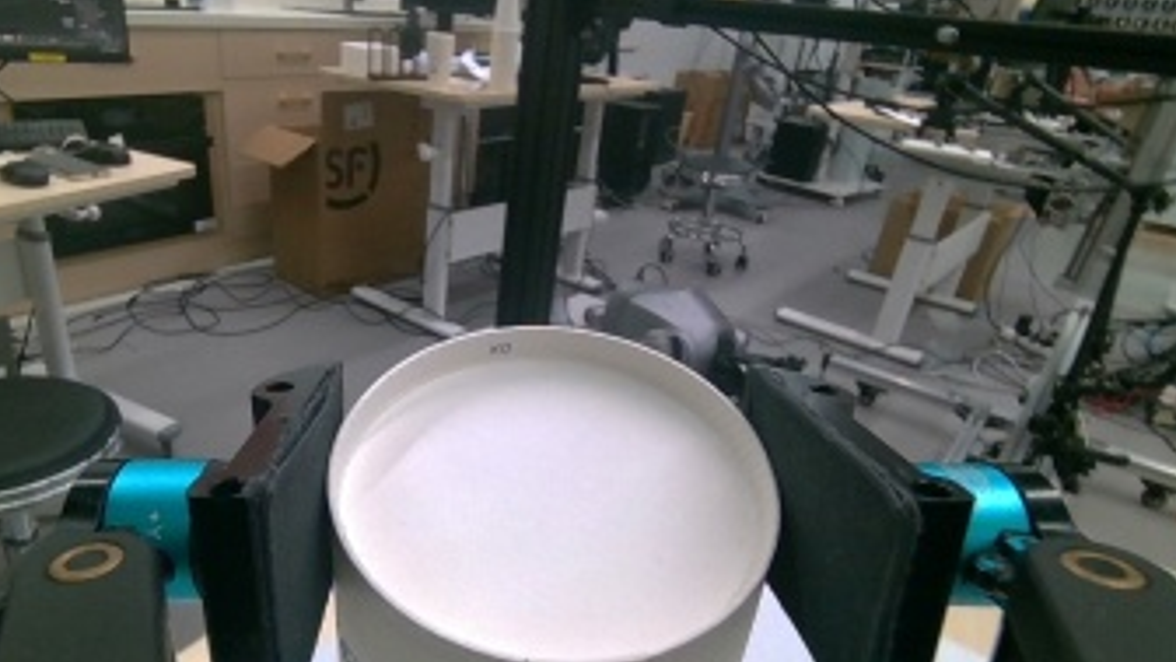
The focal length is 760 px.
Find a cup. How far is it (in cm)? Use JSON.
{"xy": [547, 502], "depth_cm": 8.7}
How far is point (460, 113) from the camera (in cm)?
212.5
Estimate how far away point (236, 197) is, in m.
2.680
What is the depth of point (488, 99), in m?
1.976
